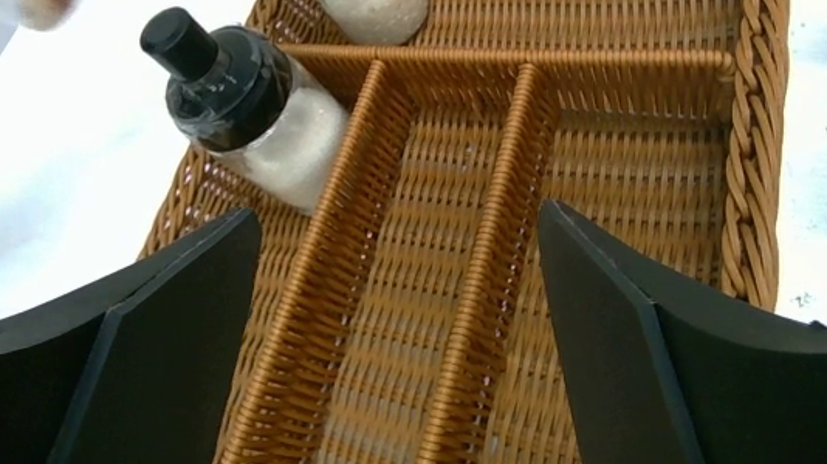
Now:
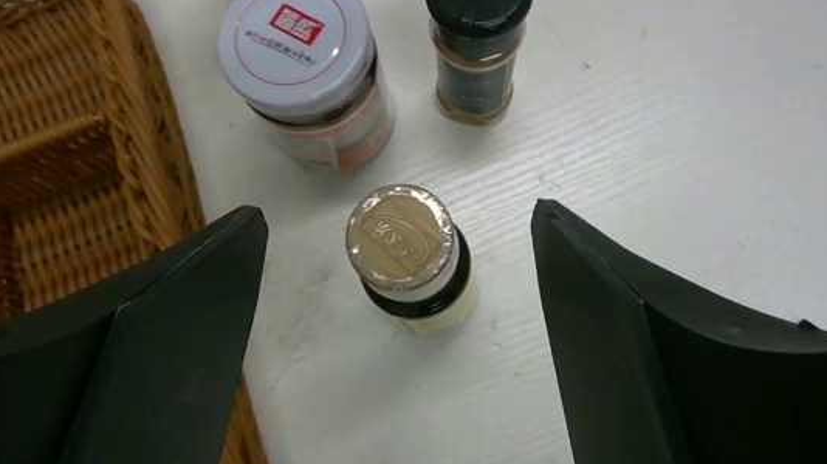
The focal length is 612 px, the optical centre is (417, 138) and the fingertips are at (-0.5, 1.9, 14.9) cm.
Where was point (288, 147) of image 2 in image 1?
out of view
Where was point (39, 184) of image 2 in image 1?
[612, 102]
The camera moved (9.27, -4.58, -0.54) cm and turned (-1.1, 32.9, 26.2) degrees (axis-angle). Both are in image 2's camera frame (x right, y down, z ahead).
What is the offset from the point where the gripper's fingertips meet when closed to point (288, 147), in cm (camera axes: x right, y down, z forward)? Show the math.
In image 1: out of view, so can't triangulate
Depth by eye ≈ 28.3 cm
Right of the camera = (x - centre x) * depth / focal length = (288 - 417) * 28.3 / 612 = -6.0 cm
Down from the camera = (y - centre y) * depth / focal length = (147 - 138) * 28.3 / 612 = 0.4 cm
Offset = (right, down, depth) - fingertips = (-6.0, 0.4, 28.3) - (-0.5, 1.9, 14.9) = (-5.5, -1.5, 13.4) cm
Would the fingertips close on that exact spot? no
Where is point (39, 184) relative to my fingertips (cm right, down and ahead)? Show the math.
In image 1: (612, 102)
Lens distortion: small
Corrected for the turn = (612, 102) rotated by (1.1, -32.9, -26.2) degrees = (224, 89)
Shift in x = 224 - 39 = 185 px
Pixels from centre = 224 - 417 = -193 px
Depth = (focal length * move right - pixels from centre * move ahead) / shift = (612 * 9.27 - (-193) * (-0.54)) / 185 = (5673.24 - 104.22) / 185 = 5569.02 / 185 = 30.1 cm
Right of the camera ≈ -18.9 cm
Down from the camera ≈ 2.3 cm
Offset = (right, down, depth) - fingertips = (-18.9, 2.3, 30.1) - (-0.5, 1.9, 14.9) = (-18.4, 0.4, 15.2) cm
Would the fingertips close on that exact spot? no
